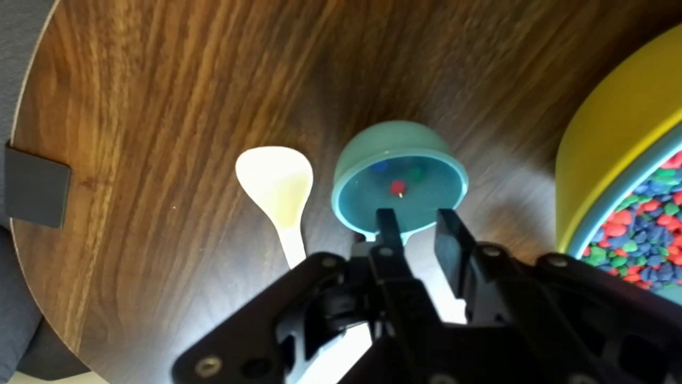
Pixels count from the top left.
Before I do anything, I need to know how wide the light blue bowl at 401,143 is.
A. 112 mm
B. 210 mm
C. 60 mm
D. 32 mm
C. 60 mm
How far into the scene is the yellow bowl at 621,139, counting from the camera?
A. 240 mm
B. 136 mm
B. 136 mm
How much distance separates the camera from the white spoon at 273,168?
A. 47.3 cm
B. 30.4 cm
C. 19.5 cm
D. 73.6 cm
C. 19.5 cm
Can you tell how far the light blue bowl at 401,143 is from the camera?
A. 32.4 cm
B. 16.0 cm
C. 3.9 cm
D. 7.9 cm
B. 16.0 cm
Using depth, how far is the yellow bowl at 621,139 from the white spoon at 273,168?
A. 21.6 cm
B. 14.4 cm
B. 14.4 cm
